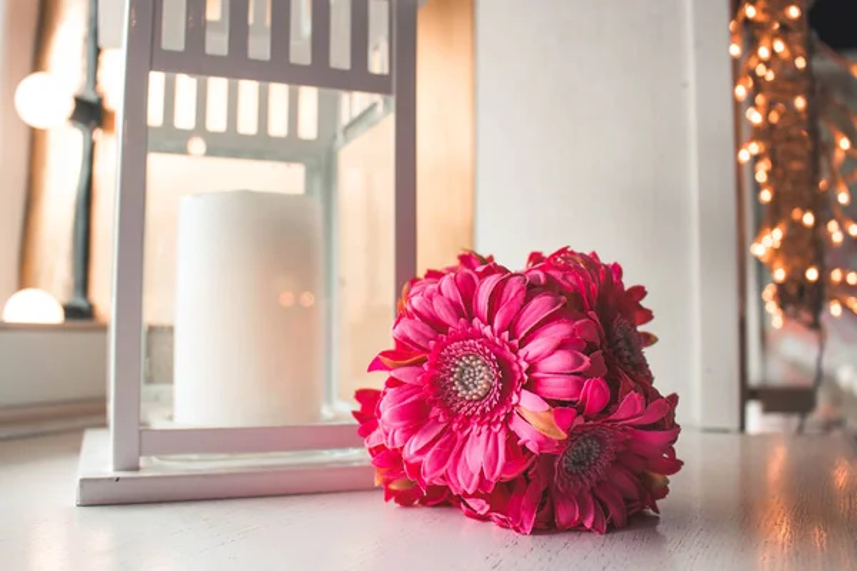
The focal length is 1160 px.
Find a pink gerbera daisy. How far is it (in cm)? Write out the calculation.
Pixel: (479, 376)
Endpoints: (407, 473), (542, 287)
Apparent size = √((542 − 407)² + (473 − 287)²) = 230 px
True size ≈ 12.9 cm
Distance from the camera = focal length × true size ÷ apparent size = 1160 × 12.9 ÷ 230 = 65.1 cm
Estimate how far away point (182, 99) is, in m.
0.740
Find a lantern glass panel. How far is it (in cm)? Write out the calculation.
Pixel: (264, 250)
Endpoints: (250, 424), (279, 84)
Apparent size = √((279 − 250)² + (424 − 84)²) = 341 px
True size ≈ 22.3 cm
Distance from the camera = focal length × true size ÷ apparent size = 1160 × 22.3 ÷ 341 = 75.9 cm
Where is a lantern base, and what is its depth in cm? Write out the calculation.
Pixel: (209, 477)
Endpoints: (77, 477), (372, 477)
Apparent size = 372 − 77 = 295 px
True size ≈ 18.5 cm
Distance from the camera = focal length × true size ÷ apparent size = 1160 × 18.5 ÷ 295 = 72.7 cm
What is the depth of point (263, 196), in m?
0.756
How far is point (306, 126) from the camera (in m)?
0.775
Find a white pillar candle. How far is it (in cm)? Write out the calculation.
Pixel: (249, 311)
Endpoints: (246, 426), (252, 191)
Apparent size = √((252 − 246)² + (426 − 191)²) = 235 px
True size ≈ 15.2 cm
Distance from the camera = focal length × true size ÷ apparent size = 1160 × 15.2 ÷ 235 = 75.0 cm
